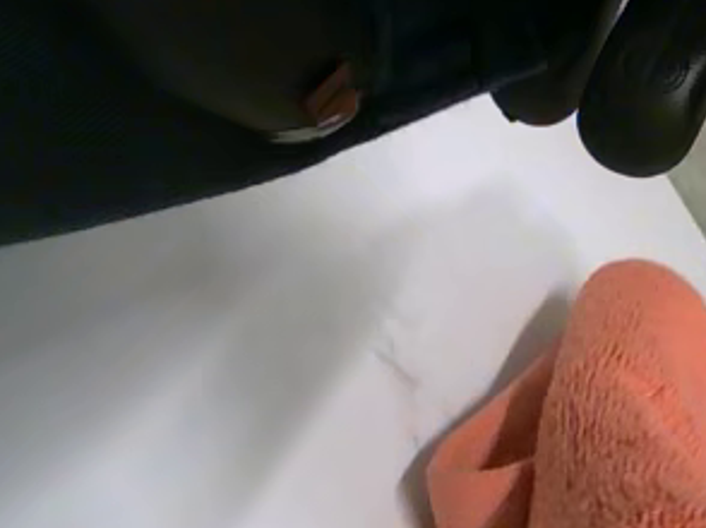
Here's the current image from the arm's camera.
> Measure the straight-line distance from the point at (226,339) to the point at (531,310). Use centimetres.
About 16 centimetres.
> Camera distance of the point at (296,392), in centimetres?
About 23 centimetres.
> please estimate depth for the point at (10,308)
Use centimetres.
About 18 centimetres.
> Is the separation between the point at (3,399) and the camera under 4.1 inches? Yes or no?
No.
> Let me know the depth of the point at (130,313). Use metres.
About 0.20 metres.
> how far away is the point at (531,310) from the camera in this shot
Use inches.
About 14 inches.
